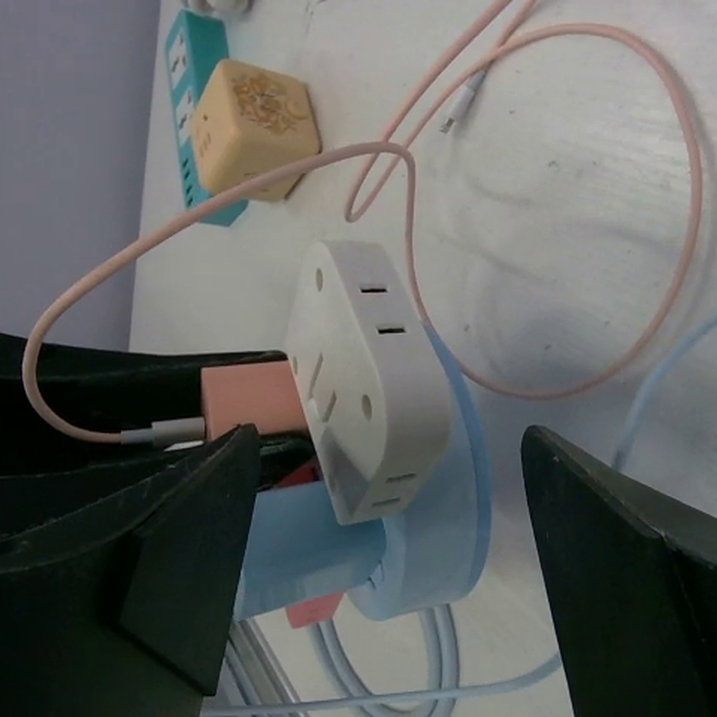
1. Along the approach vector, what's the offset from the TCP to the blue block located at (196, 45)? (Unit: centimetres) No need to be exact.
~38 cm
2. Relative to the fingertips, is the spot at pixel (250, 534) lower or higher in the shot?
lower
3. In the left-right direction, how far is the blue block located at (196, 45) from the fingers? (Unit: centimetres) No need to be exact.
15 cm to the left
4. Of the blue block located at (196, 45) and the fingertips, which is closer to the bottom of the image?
the fingertips
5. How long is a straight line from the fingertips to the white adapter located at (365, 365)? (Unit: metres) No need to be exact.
~0.03 m
